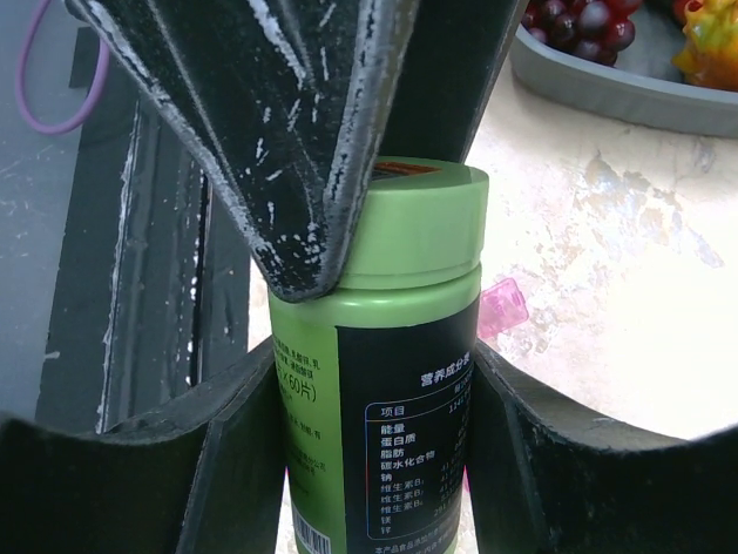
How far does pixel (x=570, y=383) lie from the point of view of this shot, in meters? 0.301 meters
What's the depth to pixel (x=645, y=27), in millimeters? 364 millimeters
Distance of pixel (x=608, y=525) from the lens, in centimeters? 5.6 centimeters
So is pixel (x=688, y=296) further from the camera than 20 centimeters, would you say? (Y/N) Y
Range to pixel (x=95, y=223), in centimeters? 36.9 centimeters
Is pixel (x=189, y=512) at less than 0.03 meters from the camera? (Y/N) N
